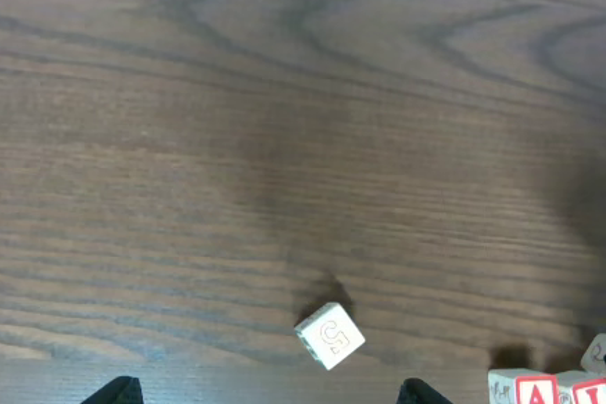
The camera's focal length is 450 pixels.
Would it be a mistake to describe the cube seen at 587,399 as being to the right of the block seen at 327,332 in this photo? no
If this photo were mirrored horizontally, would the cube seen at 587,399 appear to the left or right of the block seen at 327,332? left
